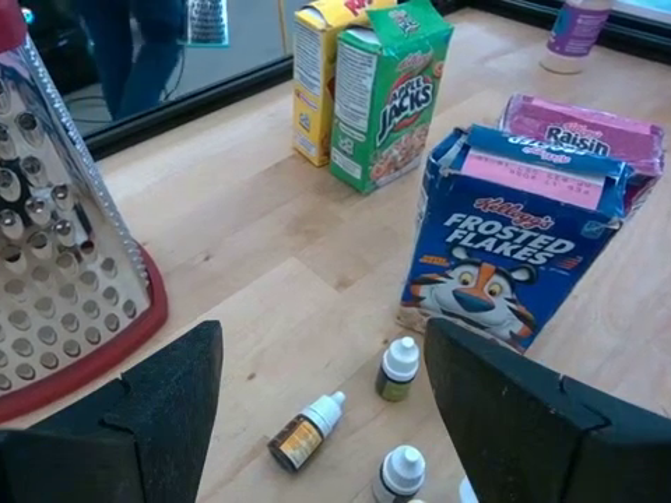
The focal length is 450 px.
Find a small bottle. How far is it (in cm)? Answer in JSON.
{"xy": [305, 432], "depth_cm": 22.3}
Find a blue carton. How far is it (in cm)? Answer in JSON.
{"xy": [522, 214], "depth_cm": 19.2}
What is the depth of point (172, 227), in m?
0.35
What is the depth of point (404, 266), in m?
0.32
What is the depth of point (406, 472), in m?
0.19
